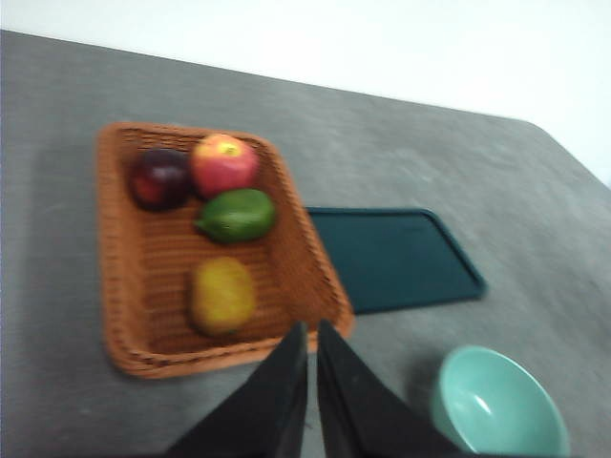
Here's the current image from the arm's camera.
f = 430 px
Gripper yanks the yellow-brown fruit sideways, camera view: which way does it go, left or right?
right

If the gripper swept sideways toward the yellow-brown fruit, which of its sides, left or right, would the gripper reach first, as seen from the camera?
right

